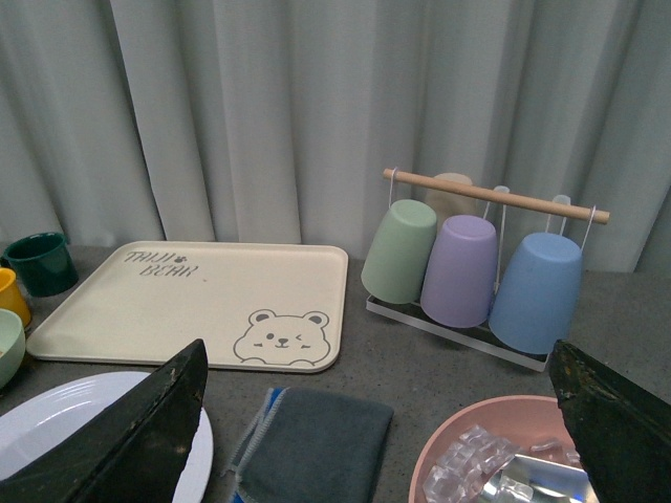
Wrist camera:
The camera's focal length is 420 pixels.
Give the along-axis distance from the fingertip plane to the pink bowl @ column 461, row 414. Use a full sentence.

The along-axis distance from the fingertips to the pink bowl @ column 461, row 414 works out to 12.9 centimetres.

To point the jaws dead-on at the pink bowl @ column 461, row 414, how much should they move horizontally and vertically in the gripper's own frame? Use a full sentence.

Lining the jaws up with the pink bowl @ column 461, row 414 requires a translation of 8.3 centimetres to the right and 18.1 centimetres down.

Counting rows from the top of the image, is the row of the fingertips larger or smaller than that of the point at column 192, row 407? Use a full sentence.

The row number is smaller for the fingertips.

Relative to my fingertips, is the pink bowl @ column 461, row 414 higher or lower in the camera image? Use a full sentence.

The pink bowl @ column 461, row 414 is lower in the camera image.

